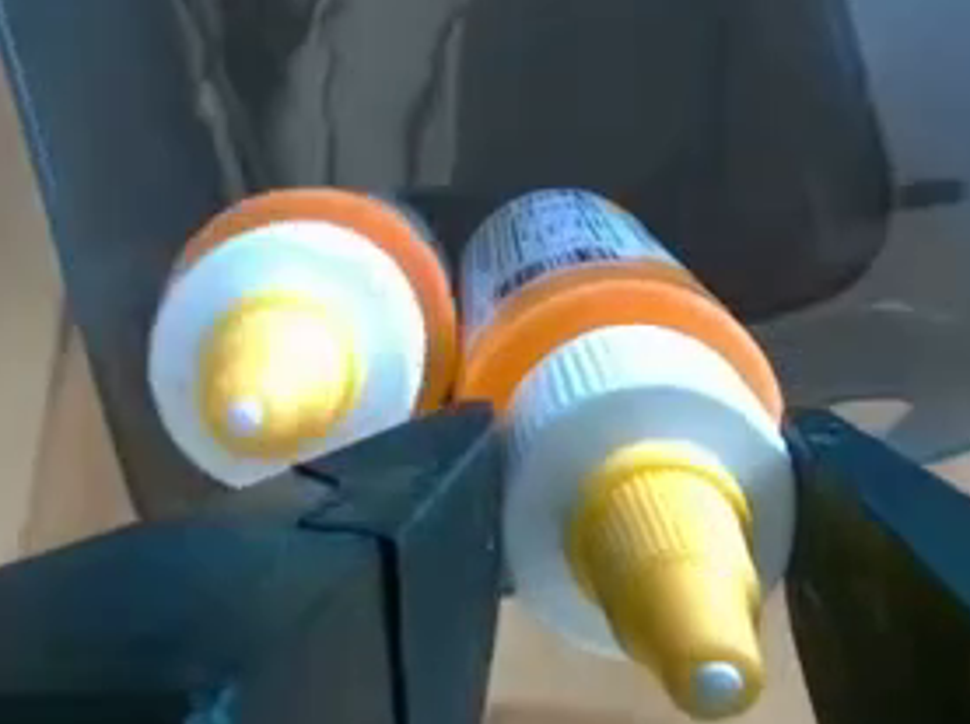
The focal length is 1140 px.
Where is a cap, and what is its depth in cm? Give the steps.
Pixel: (656, 529)
Edge pixels: (588, 593), (755, 569)
Apparent size = √((755 - 588)² + (593 - 569)²) = 169 px
Actual size ≈ 1.4 cm
Distance = focal length · actual size / apparent size = 1140 · 1.4 / 169 = 9.4 cm
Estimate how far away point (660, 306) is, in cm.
11.2
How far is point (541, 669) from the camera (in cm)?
21.6
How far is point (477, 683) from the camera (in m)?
0.090
